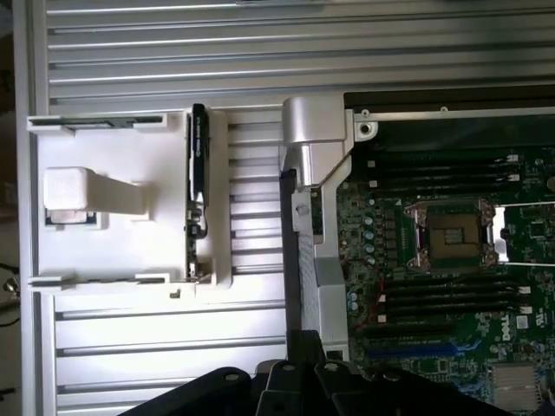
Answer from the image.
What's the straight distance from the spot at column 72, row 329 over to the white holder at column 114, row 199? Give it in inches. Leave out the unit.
7.4
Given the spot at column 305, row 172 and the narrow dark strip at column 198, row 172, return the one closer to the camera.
spot at column 305, row 172
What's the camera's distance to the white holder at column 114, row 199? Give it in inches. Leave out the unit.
11.3
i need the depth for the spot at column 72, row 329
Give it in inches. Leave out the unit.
14.7
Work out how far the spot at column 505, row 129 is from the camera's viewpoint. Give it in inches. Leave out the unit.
10.9
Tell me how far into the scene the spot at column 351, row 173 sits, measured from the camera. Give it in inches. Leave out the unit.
14.4
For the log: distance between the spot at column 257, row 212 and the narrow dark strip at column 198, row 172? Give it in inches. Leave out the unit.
4.0
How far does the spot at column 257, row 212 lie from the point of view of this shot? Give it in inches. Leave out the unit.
15.1
